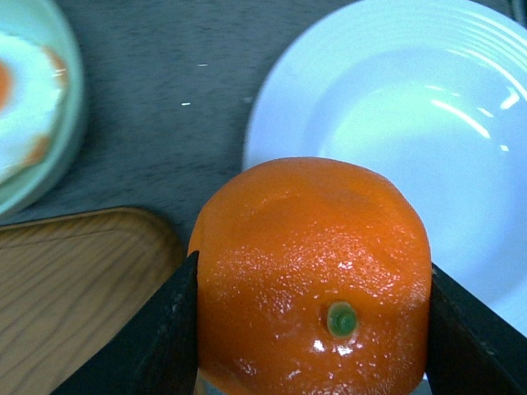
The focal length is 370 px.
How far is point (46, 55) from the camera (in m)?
0.195
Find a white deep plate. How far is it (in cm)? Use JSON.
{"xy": [427, 90], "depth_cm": 23.4}
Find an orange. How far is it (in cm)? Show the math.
Location: (313, 249)
Edges: (199, 287), (430, 284)
Apparent size = √((430 − 199)² + (287 − 284)²) = 231 px
True size ≈ 5.4 cm
Distance = focal length × true size / apparent size = 370 × 5.4 / 231 = 8.6 cm
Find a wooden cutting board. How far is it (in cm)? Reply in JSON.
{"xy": [63, 281], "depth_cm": 19.2}
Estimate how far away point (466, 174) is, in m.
0.235
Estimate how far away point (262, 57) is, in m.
0.239
